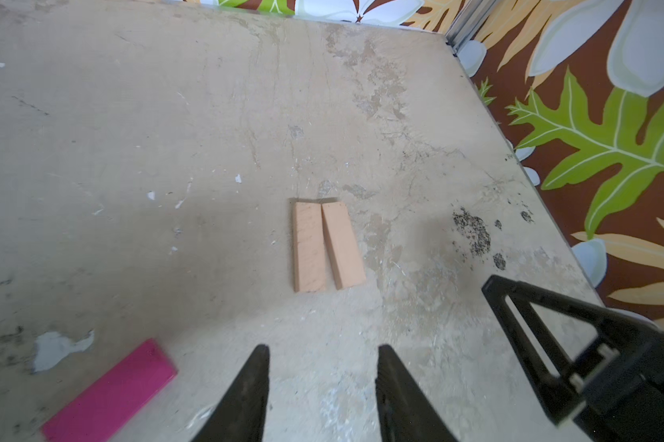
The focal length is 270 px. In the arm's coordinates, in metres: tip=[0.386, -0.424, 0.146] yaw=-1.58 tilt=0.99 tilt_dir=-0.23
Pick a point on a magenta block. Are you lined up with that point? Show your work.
Magenta block: at (97, 414)
Where the gripper would land, going straight down: (265, 364)
Error right in the image ~ -0.096 m
Error up in the image ~ -0.023 m
Image right, in the arm's axes = (cos(yaw), sin(yaw)) = (cos(-1.58), sin(-1.58)) = (-0.009, -1.000)
Image up, in the arm's axes = (-sin(yaw), cos(yaw)) = (1.000, -0.009)
Move = error right * image right + error up * image up = -0.096 * (-0.009, -1.000) + (-0.023) * (1.000, -0.009) = (-0.022, 0.096) m
Goal = tip + move = (0.386, -0.424) + (-0.022, 0.096) = (0.364, -0.328) m
Length of the move = sqrt((-0.022)**2 + 0.096**2) = 0.098 m
Lined up (within 0.02 m)? 0.098 >= 0.02, so no
